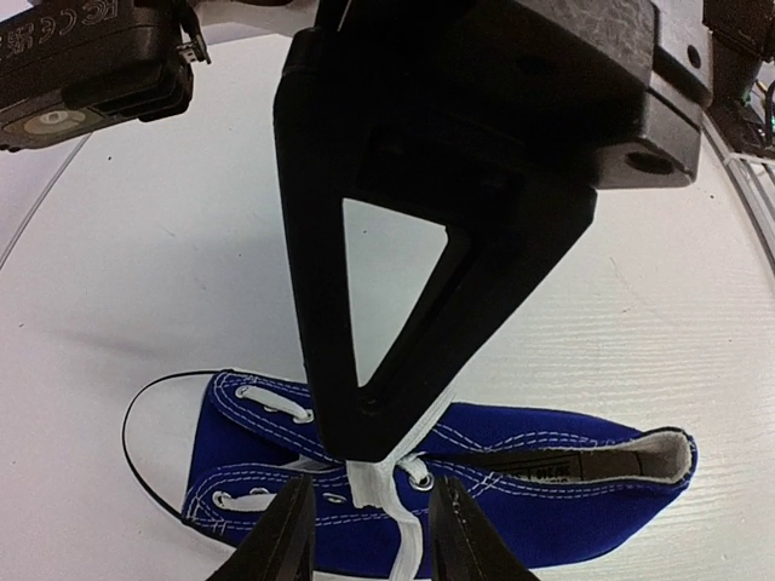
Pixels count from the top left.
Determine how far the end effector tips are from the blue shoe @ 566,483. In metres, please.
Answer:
0.082 metres in a straight line.
